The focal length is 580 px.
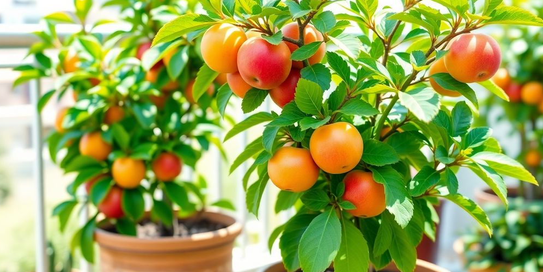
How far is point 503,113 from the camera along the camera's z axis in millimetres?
2187

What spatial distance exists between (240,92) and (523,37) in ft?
5.09

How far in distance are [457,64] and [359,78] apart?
0.13 m

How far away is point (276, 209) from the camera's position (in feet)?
3.26

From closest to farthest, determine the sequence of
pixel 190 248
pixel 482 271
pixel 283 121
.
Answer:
pixel 283 121
pixel 190 248
pixel 482 271

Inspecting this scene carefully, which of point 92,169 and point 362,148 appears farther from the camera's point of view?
point 92,169

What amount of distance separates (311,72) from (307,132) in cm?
9

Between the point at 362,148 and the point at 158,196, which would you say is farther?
the point at 158,196

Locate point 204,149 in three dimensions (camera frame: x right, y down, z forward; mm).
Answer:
(-150, 31, 1301)

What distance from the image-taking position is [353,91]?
77cm

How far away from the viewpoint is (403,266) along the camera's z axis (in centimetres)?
85

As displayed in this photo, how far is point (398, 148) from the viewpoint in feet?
2.80

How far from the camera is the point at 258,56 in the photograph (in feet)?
2.33

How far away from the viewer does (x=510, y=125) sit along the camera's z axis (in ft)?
8.58

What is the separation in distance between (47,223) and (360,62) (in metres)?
2.14

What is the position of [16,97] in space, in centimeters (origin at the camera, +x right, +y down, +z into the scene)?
(-221, -34, 502)

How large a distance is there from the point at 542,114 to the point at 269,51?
1623mm

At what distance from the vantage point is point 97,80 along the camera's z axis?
130 centimetres

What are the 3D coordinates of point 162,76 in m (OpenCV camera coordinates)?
(-0.24, -0.13, 1.28)

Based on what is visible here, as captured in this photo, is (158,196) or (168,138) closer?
(168,138)

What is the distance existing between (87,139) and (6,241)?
154 centimetres

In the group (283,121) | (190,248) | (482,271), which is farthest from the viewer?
(482,271)

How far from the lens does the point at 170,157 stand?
127 cm
